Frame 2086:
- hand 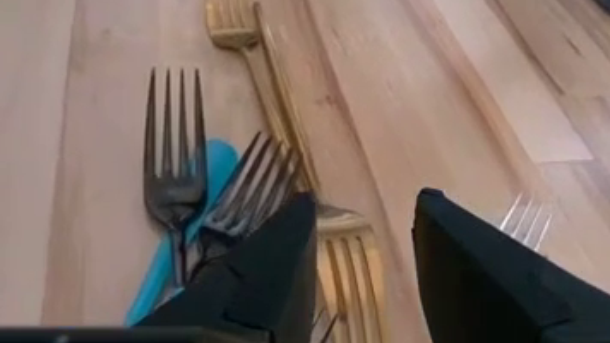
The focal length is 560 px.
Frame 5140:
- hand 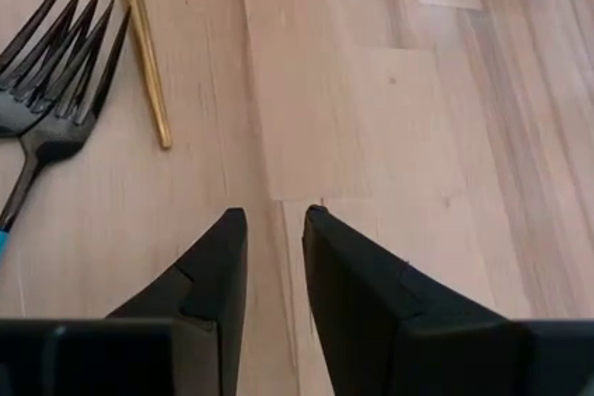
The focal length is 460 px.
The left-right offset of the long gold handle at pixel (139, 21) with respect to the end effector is 0.046 m left.
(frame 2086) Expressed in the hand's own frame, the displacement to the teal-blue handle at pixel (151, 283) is 0.071 m left, 0.070 m down and 0.069 m forward.
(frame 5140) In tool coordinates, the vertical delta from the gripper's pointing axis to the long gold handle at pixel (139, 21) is 0.040 m up.
